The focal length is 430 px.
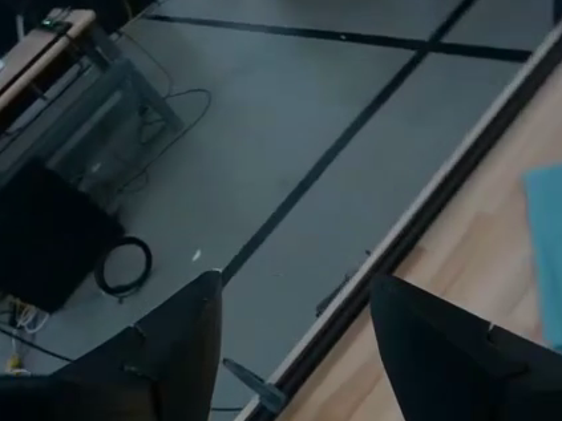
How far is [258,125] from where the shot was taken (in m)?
2.353

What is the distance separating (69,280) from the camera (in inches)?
84.84

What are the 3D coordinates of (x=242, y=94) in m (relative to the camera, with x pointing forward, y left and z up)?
(2.620, 0.237, 0.700)

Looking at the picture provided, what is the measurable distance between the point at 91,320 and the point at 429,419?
7.197 feet

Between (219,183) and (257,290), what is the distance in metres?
0.711

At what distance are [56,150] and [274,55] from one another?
142.0 centimetres

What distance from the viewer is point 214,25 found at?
344.5 centimetres

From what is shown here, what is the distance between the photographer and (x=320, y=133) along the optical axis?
209.2 centimetres

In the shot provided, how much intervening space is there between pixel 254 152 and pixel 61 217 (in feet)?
3.325

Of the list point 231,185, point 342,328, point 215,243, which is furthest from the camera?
point 231,185

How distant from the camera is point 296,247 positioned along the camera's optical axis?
173.3 centimetres

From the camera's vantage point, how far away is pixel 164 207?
228.4cm

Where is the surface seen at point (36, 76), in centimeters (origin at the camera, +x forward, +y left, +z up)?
(193.2, 113.1, 62.1)

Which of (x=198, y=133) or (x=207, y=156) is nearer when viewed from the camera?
(x=207, y=156)

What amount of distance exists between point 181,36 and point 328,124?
2094 millimetres

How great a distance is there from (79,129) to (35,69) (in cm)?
42.0

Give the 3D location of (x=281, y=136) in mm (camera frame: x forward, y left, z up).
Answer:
(2214, 3, 379)

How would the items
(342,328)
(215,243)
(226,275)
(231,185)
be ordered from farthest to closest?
(231,185), (215,243), (226,275), (342,328)

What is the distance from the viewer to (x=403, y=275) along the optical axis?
0.531 metres

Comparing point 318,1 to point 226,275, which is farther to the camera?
point 318,1

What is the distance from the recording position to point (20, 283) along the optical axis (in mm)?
1977

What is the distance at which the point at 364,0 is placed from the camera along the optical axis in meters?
2.650

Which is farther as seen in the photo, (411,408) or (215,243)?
(215,243)
